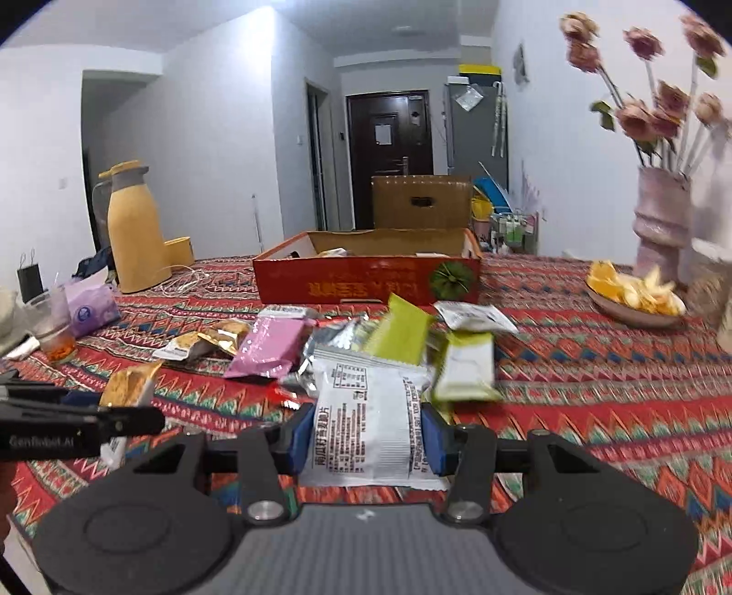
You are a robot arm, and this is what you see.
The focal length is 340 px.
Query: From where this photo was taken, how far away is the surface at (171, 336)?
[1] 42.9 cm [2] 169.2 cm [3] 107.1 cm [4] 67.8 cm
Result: [1] 42.9 cm
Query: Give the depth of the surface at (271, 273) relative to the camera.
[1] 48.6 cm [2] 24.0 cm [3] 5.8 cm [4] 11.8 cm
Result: [1] 48.6 cm
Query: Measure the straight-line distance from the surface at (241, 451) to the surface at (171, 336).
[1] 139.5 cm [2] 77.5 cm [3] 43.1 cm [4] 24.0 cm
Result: [3] 43.1 cm
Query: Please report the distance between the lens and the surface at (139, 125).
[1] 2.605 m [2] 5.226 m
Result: [1] 2.605 m
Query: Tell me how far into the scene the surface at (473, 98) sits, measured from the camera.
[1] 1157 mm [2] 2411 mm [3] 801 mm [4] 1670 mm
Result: [2] 2411 mm
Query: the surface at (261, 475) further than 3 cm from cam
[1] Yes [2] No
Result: [1] Yes
